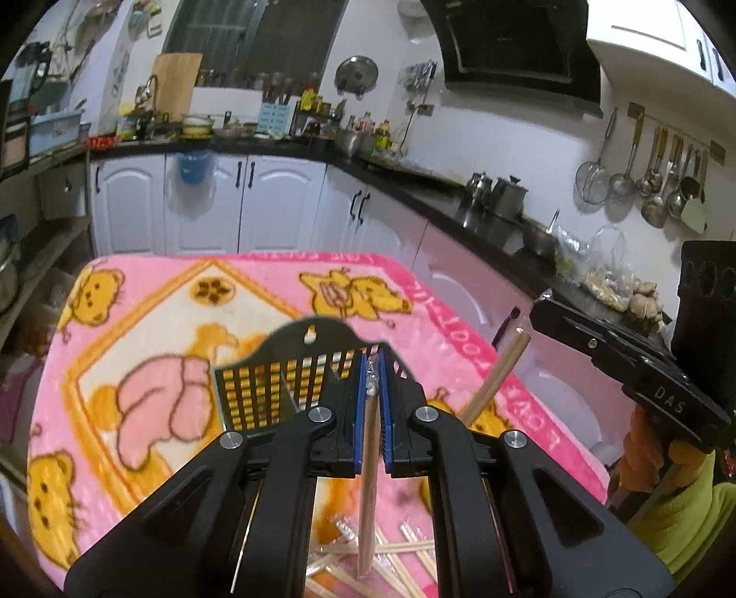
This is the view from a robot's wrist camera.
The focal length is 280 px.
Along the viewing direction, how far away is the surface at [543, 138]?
Roughly 88.2 centimeters.

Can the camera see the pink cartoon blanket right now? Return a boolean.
True

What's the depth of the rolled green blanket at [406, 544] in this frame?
Not in this picture.

